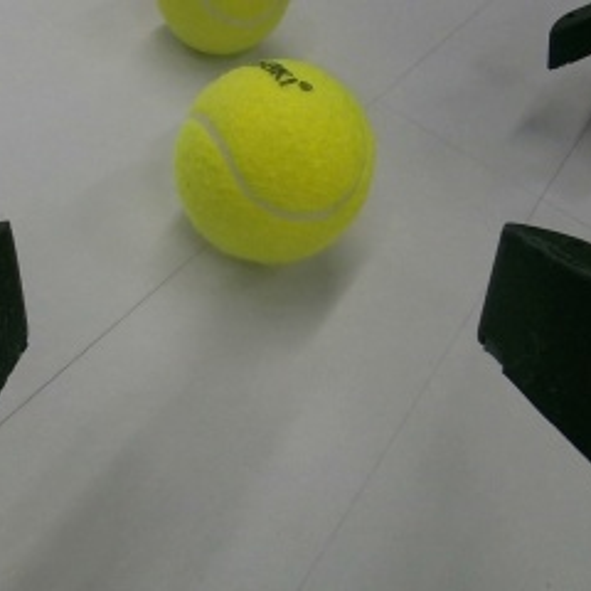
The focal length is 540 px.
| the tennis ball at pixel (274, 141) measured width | 0.06 meters |
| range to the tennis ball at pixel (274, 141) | 0.15 meters |
